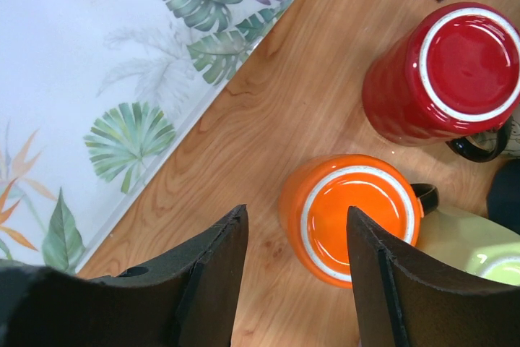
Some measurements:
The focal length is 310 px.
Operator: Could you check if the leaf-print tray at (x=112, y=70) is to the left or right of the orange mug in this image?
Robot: Left
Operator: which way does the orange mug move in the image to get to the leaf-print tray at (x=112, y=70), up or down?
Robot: Up
